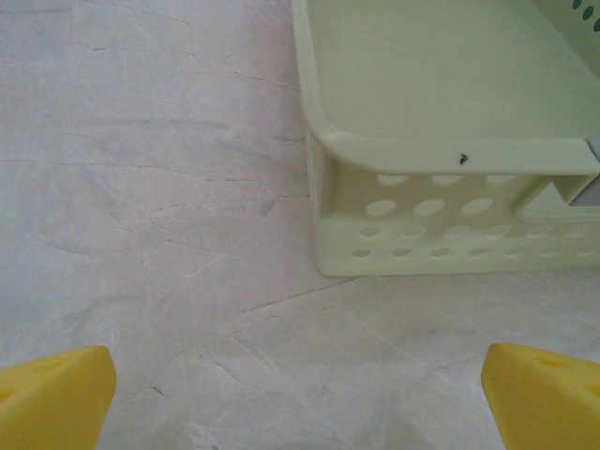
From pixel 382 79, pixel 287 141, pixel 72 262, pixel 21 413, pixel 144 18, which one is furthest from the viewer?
pixel 144 18

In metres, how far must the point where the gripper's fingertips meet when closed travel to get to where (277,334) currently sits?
0.050

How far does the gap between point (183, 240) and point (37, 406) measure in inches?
3.97

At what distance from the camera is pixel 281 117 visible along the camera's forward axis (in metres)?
0.212

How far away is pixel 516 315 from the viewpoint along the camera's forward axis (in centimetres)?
14.8

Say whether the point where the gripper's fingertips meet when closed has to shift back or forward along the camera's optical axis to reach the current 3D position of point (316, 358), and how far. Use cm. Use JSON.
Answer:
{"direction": "forward", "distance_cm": 4.4}

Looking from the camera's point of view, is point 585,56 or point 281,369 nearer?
point 281,369

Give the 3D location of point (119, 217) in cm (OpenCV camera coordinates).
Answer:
(-8.1, -0.4, 17.0)

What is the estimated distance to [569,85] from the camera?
22.7 cm

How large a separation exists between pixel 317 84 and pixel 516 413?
3.56 inches

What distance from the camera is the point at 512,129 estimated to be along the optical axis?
0.204 metres

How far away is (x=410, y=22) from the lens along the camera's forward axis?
0.877 ft

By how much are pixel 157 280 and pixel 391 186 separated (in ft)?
0.348

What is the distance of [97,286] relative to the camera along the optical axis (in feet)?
0.496

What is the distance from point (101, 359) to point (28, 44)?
263mm

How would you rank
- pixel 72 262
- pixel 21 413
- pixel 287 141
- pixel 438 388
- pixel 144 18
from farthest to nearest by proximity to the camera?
pixel 144 18 > pixel 287 141 > pixel 72 262 > pixel 438 388 > pixel 21 413

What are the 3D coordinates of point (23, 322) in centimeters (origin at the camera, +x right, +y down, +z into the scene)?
(-10.5, 3.8, 14.2)

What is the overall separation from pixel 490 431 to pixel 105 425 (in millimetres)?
131

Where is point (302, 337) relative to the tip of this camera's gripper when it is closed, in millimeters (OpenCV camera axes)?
(2, 8, 48)

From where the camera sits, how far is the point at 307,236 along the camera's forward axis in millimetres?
167

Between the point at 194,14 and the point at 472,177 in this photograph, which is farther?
the point at 194,14

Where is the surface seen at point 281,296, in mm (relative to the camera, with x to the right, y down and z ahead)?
(-5, 29, 150)

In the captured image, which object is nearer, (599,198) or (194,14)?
(599,198)

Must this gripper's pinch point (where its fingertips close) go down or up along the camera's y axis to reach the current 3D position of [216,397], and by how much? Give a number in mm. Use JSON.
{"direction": "down", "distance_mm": 25}

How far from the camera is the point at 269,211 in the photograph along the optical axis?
0.174 metres

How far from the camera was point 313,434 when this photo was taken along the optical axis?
0.402 feet

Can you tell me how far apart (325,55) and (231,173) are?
4.41 inches
